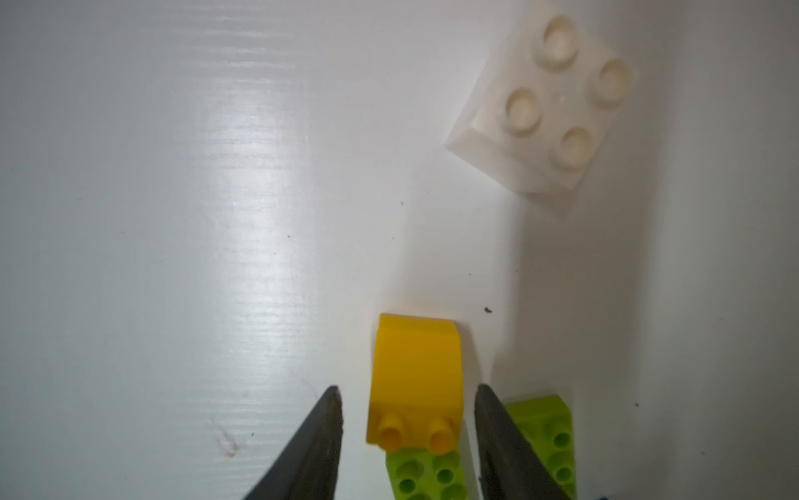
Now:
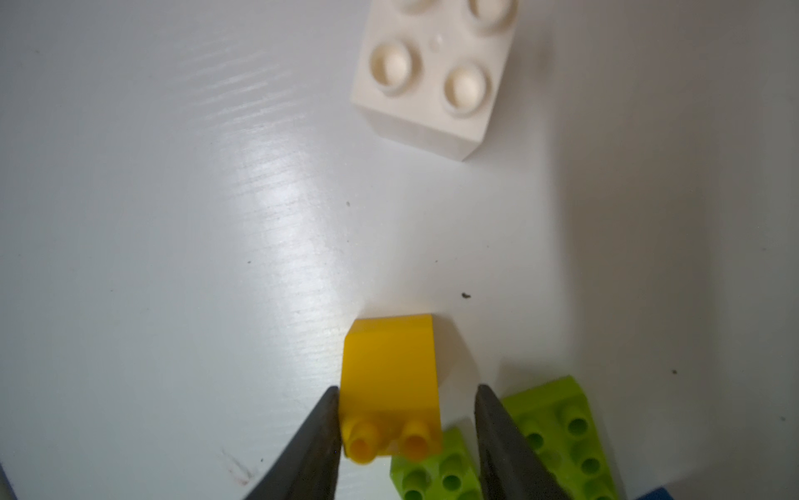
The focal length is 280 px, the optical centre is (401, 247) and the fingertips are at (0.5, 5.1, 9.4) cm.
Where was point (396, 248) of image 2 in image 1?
[437, 255]
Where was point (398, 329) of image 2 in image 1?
[427, 330]
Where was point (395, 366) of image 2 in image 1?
[425, 364]
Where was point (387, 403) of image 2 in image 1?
[414, 399]
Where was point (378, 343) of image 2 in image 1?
[409, 341]
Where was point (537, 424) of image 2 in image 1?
[529, 433]
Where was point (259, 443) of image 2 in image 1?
[254, 416]
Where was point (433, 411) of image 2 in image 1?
[456, 410]
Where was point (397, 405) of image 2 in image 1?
[423, 401]
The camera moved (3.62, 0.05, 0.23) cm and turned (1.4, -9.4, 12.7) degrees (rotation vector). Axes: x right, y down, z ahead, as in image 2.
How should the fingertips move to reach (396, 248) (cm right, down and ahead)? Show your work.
Match in image 1: (437, 255)
Lens distortion: small
Corrected for the turn = (437, 255) rotated by (-1.4, 9.4, -12.7) degrees = (487, 249)
Disparity in x = 487 - 396 = 91 px
Pixels from centre = 487 - 401 = 86 px
Depth = (focal length × move right - pixels from centre × move ahead) / disparity = (280 × 3.62 - 86 × 0.23) / 91 = (1013.6 - 19.78) / 91 = 993.82 / 91 = 10.9 cm
Right of the camera = (x - centre x) × depth / focal length = (396 - 401) × 10.9 / 280 = -0.2 cm
Down from the camera = (y - centre y) × depth / focal length = (248 - 247) × 10.9 / 280 = 0.0 cm
From the fingertips = (right, down, depth) - fingertips = (-0.2, 0.0, 10.9) - (0.5, 5.1, 9.4) = (-0.7, -5.1, 1.5) cm
Would the fingertips close on that exact spot? no
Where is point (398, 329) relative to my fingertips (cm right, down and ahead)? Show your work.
Match in image 1: (427, 330)
Lens distortion: small
Corrected for the turn = (427, 330) rotated by (-1.4, 9.4, -12.7) degrees = (494, 327)
Disparity in x = 494 - 398 = 96 px
Pixels from centre = 494 - 401 = 93 px
Depth = (focal length × move right - pixels from centre × move ahead) / disparity = (280 × 3.62 - 93 × 0.23) / 96 = (1013.6 - 21.39) / 96 = 992.21 / 96 = 10.3 cm
Right of the camera ≈ -0.1 cm
Down from the camera ≈ 2.8 cm
From the fingertips = (right, down, depth) - fingertips = (-0.1, 2.8, 10.3) - (0.5, 5.1, 9.4) = (-0.6, -2.3, 0.9) cm
Would the fingertips close on that exact spot? no
